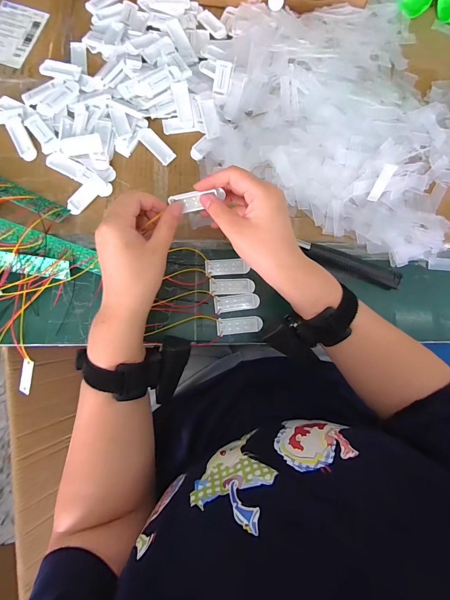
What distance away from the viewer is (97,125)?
1.259 ft

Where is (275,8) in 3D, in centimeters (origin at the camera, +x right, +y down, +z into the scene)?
(7.0, -39.9, 38.3)

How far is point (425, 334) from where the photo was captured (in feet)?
1.34

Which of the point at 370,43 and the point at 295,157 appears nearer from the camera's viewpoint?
the point at 295,157

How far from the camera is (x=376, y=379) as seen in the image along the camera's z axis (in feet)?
1.02

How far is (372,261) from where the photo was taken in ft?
1.37

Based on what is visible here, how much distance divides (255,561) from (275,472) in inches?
2.12

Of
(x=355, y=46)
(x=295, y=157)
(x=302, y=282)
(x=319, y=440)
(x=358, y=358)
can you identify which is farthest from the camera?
(x=355, y=46)

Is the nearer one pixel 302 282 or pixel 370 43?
pixel 302 282

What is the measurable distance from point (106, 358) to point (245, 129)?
32.6cm

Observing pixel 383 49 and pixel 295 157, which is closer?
pixel 295 157

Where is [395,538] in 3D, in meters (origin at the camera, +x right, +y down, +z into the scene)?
(0.105, 0.146, 0.195)

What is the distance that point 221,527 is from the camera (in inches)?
8.65

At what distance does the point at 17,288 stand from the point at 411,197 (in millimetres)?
536

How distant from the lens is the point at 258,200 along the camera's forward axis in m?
0.27

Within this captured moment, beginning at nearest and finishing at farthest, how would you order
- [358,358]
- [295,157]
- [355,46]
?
[358,358] → [295,157] → [355,46]

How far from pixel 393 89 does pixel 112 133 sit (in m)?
0.40

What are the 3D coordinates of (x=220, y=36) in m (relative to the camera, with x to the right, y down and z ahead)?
(-0.006, -0.394, 0.423)

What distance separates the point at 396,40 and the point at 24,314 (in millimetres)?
669

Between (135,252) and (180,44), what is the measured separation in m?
0.35

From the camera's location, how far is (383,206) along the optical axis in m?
0.40

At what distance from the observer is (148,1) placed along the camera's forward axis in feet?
1.40

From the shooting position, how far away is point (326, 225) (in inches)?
15.59
